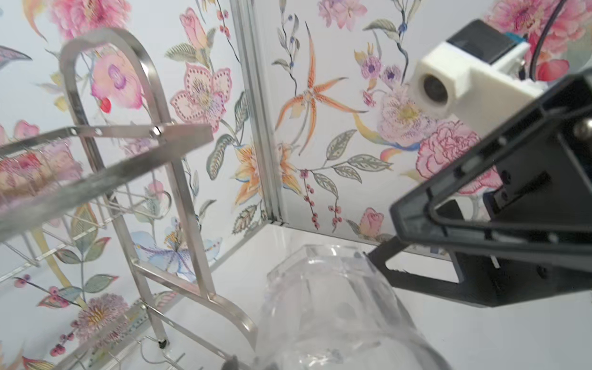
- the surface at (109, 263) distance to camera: 51.2 centimetres
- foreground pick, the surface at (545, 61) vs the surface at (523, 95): the surface at (523, 95)
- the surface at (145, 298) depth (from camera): 43.8 centimetres
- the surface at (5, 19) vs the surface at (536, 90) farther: the surface at (5, 19)
